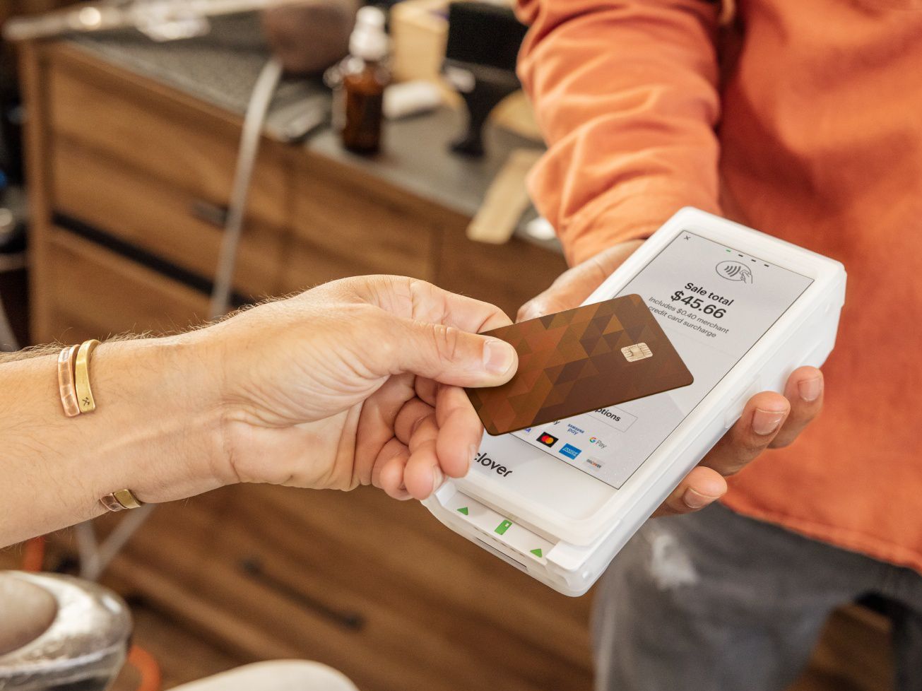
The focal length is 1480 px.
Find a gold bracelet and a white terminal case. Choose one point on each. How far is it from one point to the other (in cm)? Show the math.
Gold bracelet: pixel (83, 376), depth ≈ 60.9 cm
White terminal case: pixel (675, 456), depth ≈ 59.0 cm
Difference across the image ≈ 24.4 cm
Depth difference = 60.9 - 59.0 = 1.9 cm
Distance = √(difference across the image² + depth difference²) = √(24.4² + 1.9²) = 24.5 cm
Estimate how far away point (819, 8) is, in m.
0.665
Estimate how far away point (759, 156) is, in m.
0.713
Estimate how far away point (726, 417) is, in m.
0.605
